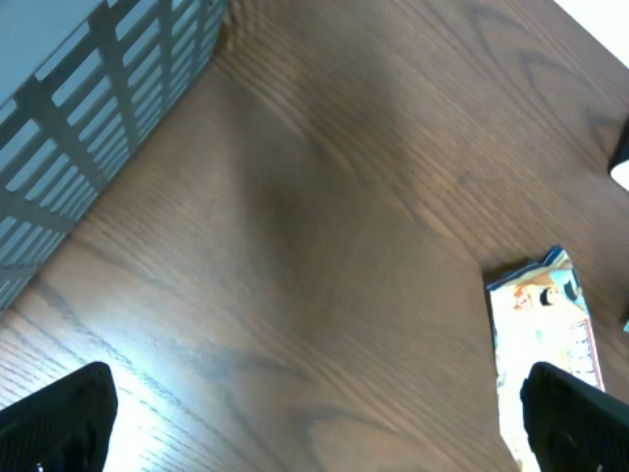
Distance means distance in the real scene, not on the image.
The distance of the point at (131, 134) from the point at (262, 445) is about 0.27m.
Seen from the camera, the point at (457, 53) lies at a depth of 0.47m.
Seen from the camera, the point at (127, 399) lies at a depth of 0.34m.
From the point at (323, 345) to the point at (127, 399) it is 0.17m.
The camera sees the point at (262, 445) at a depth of 0.36m.
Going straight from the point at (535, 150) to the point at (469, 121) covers 0.09m.
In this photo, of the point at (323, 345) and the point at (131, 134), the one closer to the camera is the point at (131, 134).
